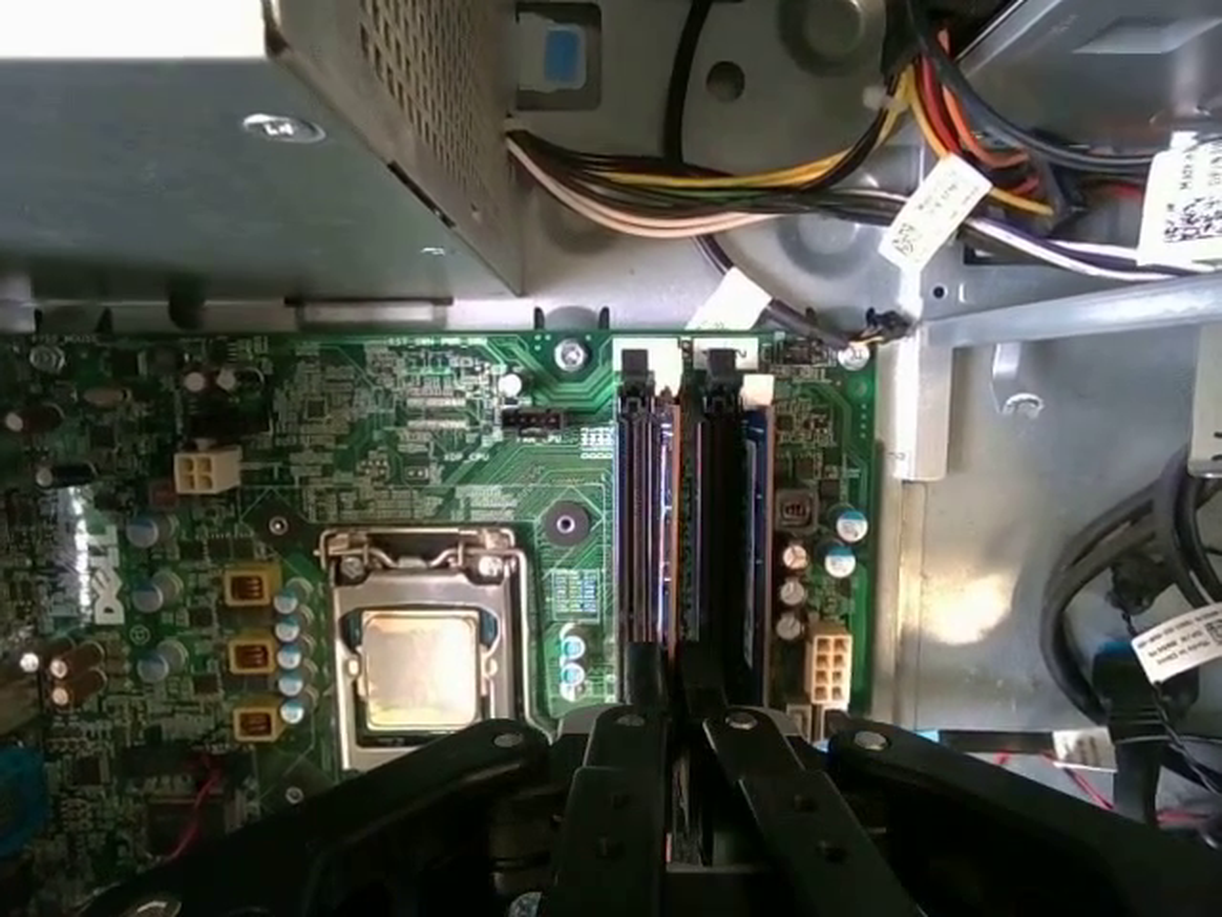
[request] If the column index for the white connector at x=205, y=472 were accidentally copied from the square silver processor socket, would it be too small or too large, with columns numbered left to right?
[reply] Too large
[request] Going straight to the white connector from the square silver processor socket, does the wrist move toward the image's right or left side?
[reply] Left
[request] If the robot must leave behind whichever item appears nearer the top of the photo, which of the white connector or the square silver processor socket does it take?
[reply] The square silver processor socket
